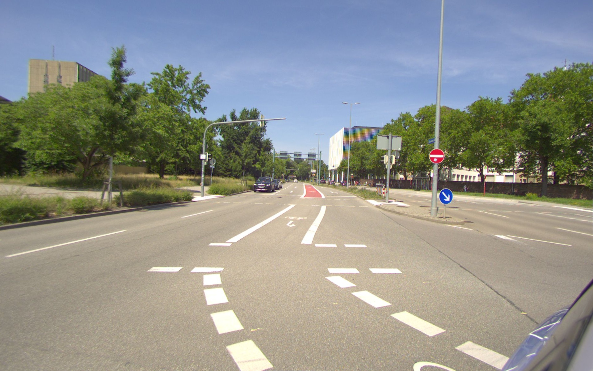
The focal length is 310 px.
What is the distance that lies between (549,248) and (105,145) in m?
15.3

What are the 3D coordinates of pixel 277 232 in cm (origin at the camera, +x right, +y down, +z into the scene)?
(-44, 136, 867)

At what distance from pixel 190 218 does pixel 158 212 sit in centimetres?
257

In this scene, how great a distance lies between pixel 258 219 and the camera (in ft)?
37.3

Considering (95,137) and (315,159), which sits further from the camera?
(315,159)

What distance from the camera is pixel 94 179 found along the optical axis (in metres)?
23.9

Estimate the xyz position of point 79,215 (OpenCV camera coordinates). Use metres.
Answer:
(-7.44, 1.12, 10.71)

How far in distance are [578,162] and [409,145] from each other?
1098 inches

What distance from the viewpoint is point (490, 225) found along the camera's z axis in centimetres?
1063

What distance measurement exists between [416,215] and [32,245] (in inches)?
489

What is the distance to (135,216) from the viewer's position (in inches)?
458

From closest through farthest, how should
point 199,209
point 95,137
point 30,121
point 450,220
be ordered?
1. point 450,220
2. point 95,137
3. point 199,209
4. point 30,121

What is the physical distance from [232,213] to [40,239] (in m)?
6.80

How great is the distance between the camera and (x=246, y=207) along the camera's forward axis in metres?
15.7

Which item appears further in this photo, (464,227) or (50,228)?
(464,227)

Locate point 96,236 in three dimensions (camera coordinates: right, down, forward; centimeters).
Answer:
(-488, 131, 764)

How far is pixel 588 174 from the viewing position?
43.6 meters

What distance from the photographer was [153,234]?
26.5 ft

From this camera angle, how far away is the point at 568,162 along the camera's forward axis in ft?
137

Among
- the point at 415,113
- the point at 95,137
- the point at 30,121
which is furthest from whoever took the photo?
the point at 415,113

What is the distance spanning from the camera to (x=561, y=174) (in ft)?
149

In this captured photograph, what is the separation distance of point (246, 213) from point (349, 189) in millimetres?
24547

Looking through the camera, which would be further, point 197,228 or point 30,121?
point 30,121
